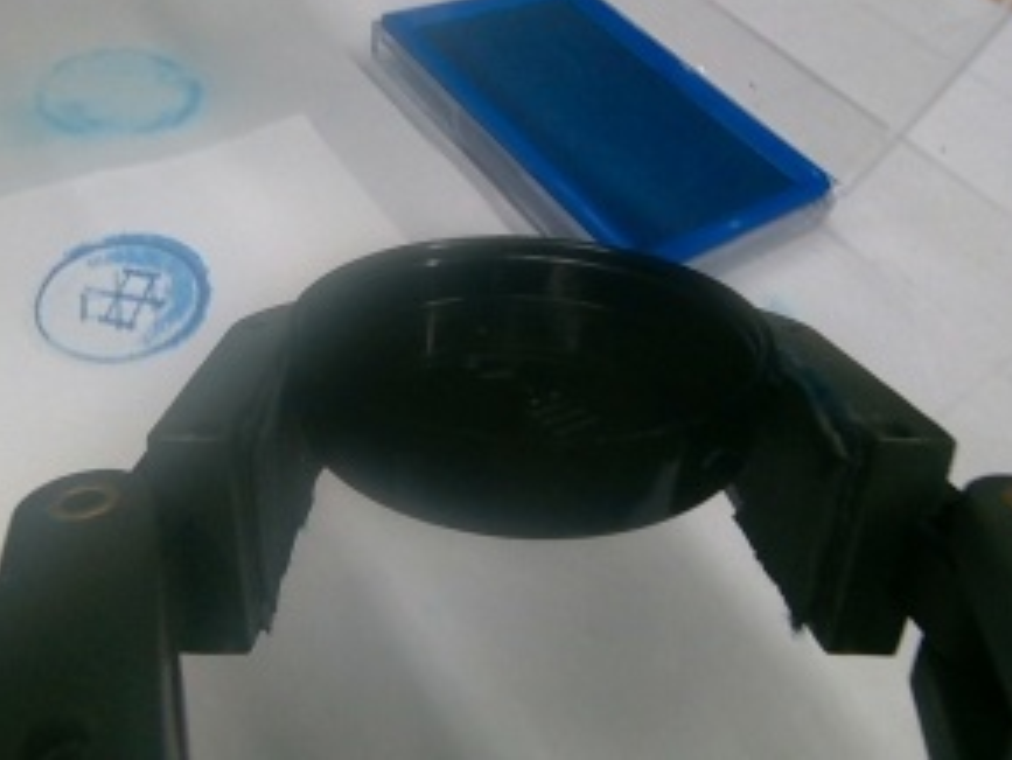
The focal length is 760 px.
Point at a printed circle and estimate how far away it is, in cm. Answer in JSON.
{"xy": [124, 295], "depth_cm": 19.0}
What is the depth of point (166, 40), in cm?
25.7
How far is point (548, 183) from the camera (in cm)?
21.5
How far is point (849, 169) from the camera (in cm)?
26.4
